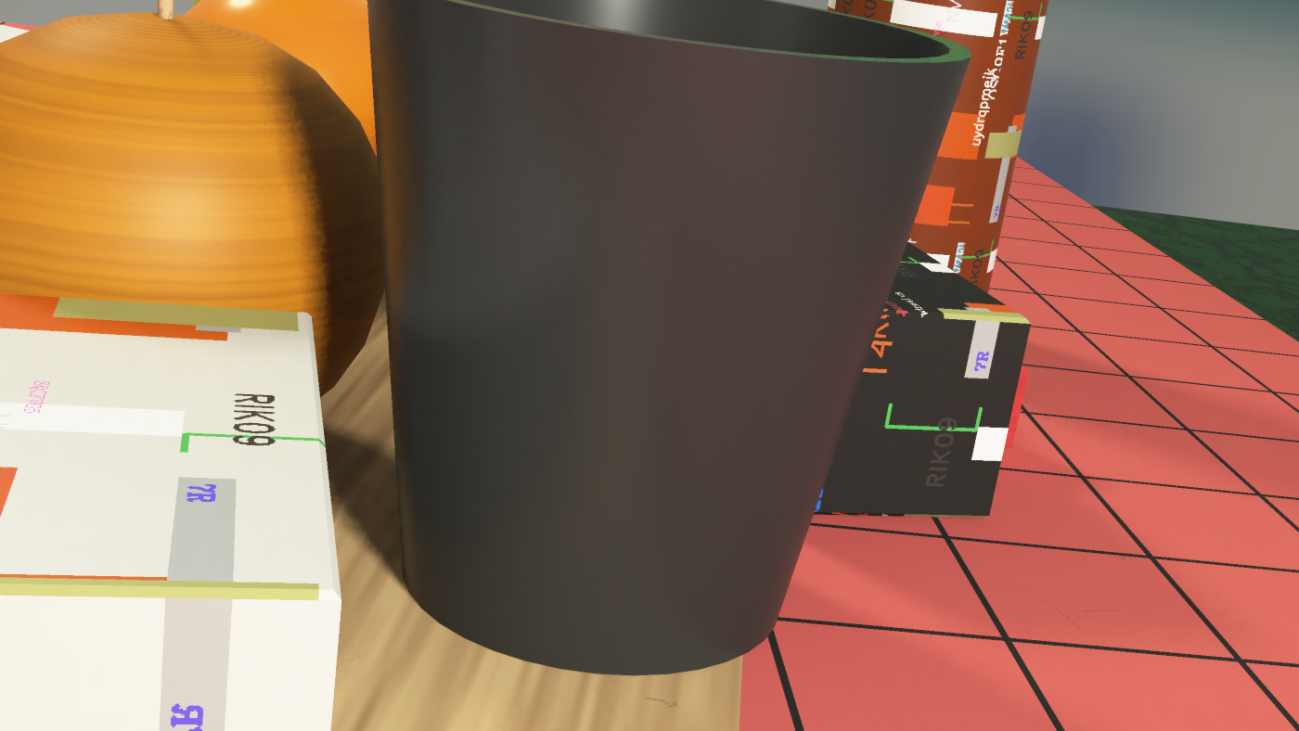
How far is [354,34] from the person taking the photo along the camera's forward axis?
1.336 ft

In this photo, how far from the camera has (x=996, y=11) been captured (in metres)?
0.375

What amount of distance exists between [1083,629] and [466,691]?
106 millimetres

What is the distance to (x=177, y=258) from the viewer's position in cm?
23.9

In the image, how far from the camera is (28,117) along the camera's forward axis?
239 mm

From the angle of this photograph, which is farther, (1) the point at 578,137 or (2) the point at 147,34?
(2) the point at 147,34

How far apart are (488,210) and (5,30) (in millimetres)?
431

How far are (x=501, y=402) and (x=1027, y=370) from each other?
0.162 meters

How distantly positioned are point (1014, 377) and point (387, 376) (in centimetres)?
12.8

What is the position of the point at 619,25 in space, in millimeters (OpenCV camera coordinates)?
(-5, -56, 264)

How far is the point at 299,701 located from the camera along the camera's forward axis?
0.520ft

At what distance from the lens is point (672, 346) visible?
0.203 meters

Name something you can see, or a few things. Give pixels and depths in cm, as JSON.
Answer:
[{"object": "cup", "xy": [634, 302], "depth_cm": 20.0}]

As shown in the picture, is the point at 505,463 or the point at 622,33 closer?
the point at 622,33

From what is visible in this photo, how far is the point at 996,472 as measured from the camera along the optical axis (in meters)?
0.298

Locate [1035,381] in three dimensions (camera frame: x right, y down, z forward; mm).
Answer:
(95, 4, 394)

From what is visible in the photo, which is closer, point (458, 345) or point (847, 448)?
point (458, 345)

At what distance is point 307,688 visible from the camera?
0.158 m
